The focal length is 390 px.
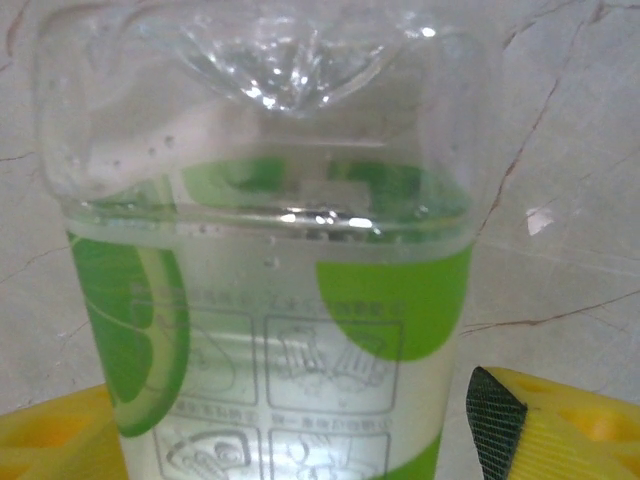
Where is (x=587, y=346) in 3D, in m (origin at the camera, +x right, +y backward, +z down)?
(0.072, -0.102, 0.028)

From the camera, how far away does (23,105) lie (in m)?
0.101

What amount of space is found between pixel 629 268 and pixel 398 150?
0.205 ft

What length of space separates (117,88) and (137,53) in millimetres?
10

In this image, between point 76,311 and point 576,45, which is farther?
point 76,311

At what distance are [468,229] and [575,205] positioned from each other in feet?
0.079

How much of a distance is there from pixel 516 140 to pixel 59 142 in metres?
0.114

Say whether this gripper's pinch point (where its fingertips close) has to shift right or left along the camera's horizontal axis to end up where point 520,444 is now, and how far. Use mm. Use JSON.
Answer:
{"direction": "right", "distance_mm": 36}

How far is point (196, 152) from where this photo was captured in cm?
9.5

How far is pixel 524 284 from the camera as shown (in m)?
0.099

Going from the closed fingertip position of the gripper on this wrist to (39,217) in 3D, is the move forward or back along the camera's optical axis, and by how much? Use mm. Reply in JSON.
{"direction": "forward", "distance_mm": 20}

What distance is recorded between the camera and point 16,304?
0.127 meters

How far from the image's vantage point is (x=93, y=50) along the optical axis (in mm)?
93

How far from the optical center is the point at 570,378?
107mm

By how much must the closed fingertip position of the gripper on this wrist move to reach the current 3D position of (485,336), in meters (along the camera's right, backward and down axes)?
(0.044, -0.013, -0.009)

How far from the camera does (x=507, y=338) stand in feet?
0.344

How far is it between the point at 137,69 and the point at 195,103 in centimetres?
1.7

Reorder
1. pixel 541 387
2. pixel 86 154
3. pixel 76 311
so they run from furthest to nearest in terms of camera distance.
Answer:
pixel 76 311, pixel 86 154, pixel 541 387

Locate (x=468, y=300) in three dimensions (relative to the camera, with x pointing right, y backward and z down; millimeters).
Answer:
(40, -102, 15)

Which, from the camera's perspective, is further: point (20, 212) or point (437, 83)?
point (20, 212)

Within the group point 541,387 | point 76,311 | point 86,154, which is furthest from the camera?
point 76,311

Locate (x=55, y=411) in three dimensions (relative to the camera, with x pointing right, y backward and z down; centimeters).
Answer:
(-4.7, -7.1, 3.1)

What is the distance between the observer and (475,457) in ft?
0.400

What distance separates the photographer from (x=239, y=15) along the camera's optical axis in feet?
0.284

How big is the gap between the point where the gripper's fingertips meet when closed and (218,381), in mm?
45

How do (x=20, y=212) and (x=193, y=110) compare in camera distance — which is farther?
(x=20, y=212)
